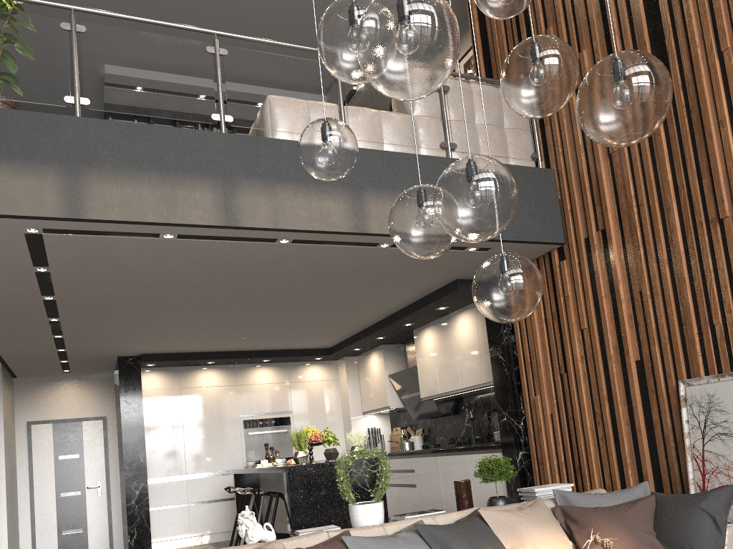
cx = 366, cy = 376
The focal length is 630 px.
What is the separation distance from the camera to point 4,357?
22.9 ft

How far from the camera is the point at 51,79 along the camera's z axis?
357 centimetres

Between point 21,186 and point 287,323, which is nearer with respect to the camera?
point 21,186

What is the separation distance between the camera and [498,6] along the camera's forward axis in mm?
1554

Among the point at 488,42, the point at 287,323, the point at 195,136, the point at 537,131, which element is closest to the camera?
the point at 195,136

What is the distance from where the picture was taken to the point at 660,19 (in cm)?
398

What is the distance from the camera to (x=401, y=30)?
4.33 feet

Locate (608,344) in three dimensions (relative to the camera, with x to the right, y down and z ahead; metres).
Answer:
(1.72, -0.22, 4.47)

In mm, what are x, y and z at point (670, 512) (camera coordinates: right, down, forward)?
(1688, 755, 3480)

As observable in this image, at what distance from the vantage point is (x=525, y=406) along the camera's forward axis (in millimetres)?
5376

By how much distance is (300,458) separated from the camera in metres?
5.50

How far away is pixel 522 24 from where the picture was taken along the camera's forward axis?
5.17m

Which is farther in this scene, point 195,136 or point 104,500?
point 104,500

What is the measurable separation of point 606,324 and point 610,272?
0.37m

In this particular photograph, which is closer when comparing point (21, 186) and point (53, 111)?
point (21, 186)

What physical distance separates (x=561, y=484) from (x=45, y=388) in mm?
7064

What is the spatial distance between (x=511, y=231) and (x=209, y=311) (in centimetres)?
283

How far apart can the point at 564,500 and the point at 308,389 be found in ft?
17.8

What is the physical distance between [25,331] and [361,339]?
140 inches

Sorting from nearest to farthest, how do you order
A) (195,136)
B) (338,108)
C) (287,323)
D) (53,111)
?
(195,136) → (338,108) → (287,323) → (53,111)

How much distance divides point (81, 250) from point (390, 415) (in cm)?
559

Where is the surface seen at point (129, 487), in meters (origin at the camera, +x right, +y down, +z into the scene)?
(-2.80, 1.32, 7.42)

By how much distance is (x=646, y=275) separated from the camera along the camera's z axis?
13.7 feet
